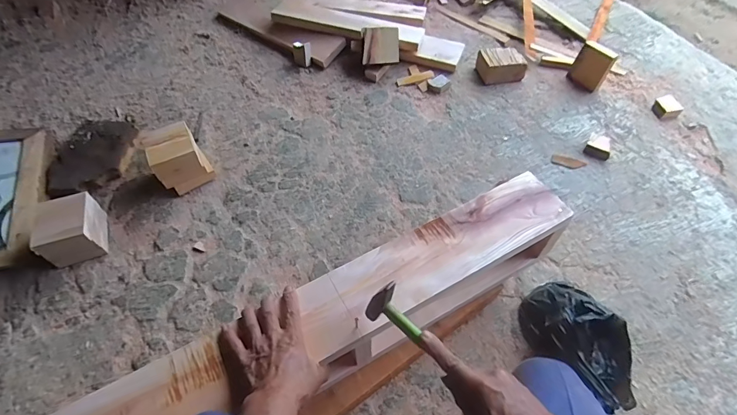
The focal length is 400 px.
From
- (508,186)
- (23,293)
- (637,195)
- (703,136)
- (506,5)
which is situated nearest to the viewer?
(508,186)

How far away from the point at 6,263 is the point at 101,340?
0.951 feet

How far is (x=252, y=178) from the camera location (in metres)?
0.982

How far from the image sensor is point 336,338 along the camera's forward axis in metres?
0.550

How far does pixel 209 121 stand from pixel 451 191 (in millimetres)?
682

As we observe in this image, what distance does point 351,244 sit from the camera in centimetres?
87.8

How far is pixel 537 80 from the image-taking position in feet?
3.938

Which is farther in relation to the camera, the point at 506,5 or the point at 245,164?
the point at 506,5

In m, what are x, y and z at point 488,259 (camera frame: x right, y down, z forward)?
(0.185, 0.081, 0.617)

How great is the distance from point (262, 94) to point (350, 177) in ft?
1.340

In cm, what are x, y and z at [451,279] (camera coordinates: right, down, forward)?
(12.5, 10.7, 59.8)

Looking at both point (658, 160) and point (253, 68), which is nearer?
point (658, 160)

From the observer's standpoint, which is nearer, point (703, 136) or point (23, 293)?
point (23, 293)

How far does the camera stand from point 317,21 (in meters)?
1.240

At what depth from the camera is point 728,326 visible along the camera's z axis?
0.768 meters

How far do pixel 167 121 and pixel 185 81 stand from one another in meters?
0.180

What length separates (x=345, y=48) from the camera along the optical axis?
123.5 cm

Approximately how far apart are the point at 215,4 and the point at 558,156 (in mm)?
1237

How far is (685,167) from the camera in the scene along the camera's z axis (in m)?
0.999

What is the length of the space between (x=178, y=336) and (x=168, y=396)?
0.922 ft

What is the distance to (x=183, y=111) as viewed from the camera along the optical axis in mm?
1111

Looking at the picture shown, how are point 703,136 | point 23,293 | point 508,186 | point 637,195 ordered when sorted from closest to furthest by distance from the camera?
point 508,186 < point 23,293 < point 637,195 < point 703,136

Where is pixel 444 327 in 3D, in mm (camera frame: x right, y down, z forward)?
(136, 213, 711)
